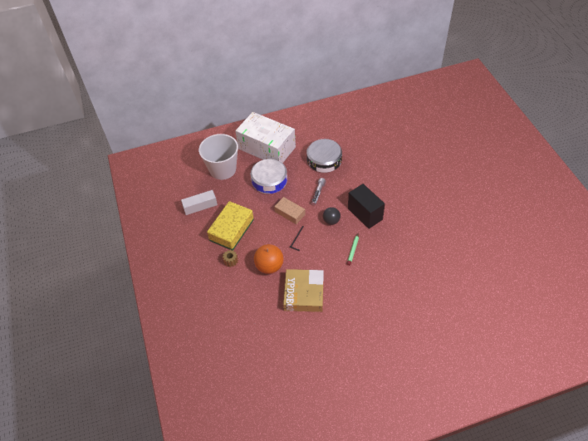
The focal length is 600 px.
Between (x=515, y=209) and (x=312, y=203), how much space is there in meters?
0.455

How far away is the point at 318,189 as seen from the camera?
54.13 inches

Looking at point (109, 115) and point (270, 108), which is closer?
point (109, 115)

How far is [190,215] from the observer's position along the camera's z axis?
4.478 ft

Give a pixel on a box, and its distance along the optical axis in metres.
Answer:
[290,210], 1.334 metres

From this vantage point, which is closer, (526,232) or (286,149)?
(526,232)

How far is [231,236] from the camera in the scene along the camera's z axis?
4.205 ft

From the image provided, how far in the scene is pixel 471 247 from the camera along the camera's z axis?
4.208 feet

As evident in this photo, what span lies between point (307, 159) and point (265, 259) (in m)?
0.318

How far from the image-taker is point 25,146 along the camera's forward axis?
248.4 cm

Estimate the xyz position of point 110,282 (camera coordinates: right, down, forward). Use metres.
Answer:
(-0.636, 0.216, 2.074)

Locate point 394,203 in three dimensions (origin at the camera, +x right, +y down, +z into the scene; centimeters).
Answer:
(22.9, -4.0, 136.2)

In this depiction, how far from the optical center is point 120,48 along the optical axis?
148.5 centimetres

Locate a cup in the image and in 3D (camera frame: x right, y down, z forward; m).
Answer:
(219,152), at (-0.180, -0.165, 1.442)

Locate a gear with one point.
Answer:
(230,258)

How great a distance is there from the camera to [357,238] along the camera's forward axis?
129.8 cm

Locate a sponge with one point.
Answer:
[230,225]

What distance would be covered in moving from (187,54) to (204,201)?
45.0 centimetres

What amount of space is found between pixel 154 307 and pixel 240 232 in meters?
0.240

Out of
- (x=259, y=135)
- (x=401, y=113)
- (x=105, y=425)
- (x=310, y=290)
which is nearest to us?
(x=310, y=290)

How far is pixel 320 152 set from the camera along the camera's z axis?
1417 mm
